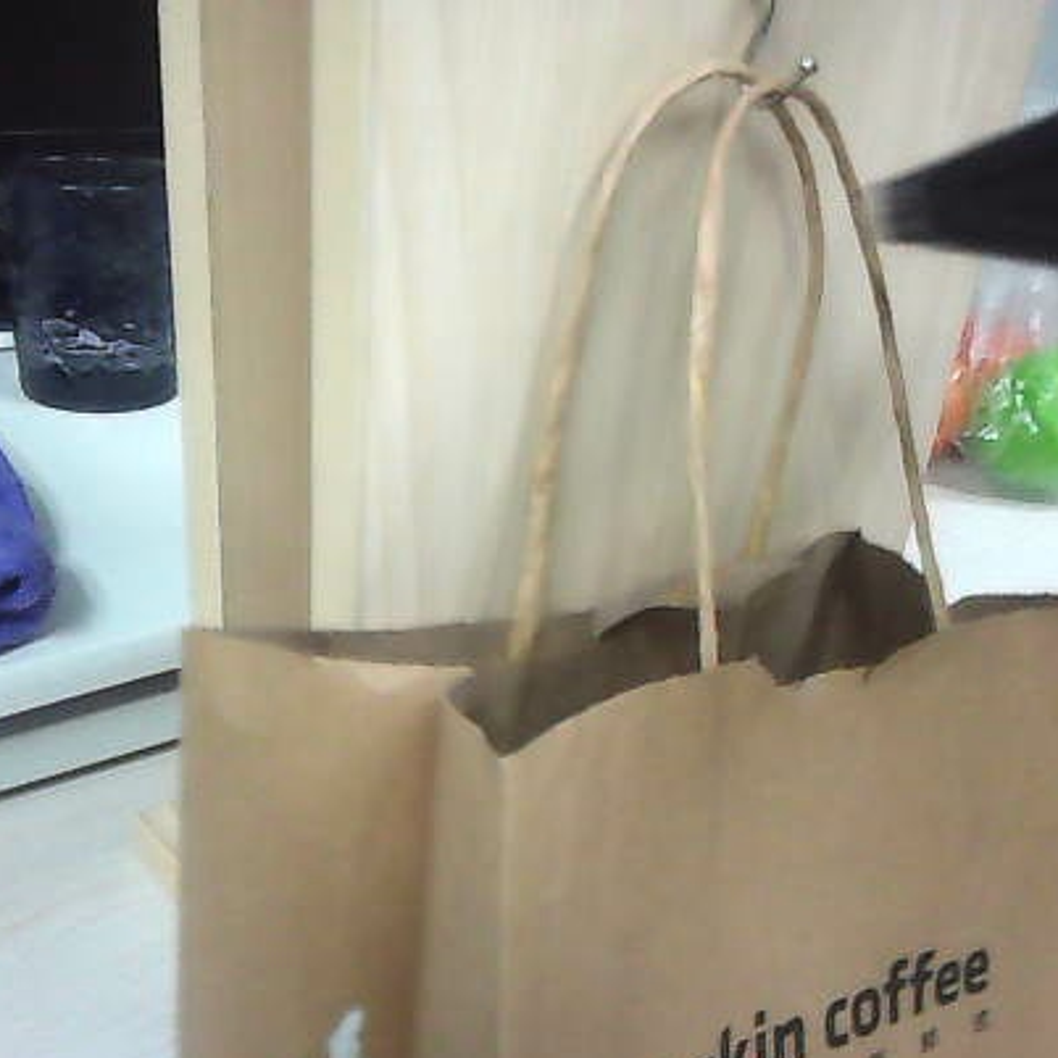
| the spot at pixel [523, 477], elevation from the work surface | 6.4 inches |
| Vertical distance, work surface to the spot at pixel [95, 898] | 0.0 inches |
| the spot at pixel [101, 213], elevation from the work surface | 5.4 inches |
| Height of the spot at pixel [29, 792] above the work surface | 0.0 inches |
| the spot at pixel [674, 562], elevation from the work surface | 5.2 inches |
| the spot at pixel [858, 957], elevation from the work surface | 3.0 inches |
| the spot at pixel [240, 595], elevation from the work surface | 4.5 inches |
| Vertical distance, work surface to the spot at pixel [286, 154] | 8.4 inches |
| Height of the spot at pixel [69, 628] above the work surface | 2.1 inches |
